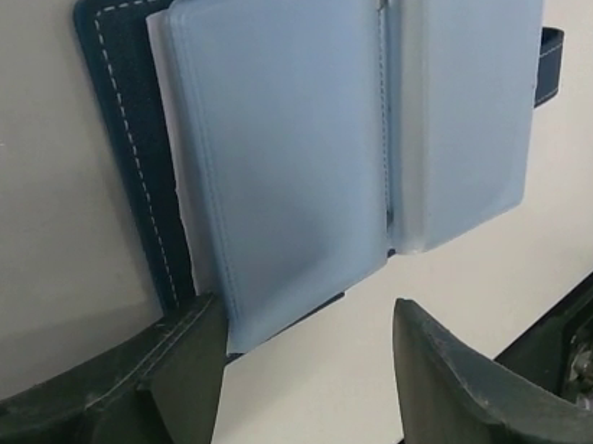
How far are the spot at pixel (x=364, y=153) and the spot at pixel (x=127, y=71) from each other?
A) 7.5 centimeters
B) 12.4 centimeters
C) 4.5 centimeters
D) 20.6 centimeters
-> A
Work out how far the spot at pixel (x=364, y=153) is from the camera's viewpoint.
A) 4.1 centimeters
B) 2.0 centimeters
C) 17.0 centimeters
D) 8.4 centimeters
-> C
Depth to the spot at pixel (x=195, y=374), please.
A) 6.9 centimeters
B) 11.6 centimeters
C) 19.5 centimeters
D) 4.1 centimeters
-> B
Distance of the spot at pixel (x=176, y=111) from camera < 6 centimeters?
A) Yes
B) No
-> B
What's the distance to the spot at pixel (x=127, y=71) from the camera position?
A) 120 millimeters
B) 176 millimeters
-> A
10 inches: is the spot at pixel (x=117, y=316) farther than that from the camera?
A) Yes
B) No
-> B
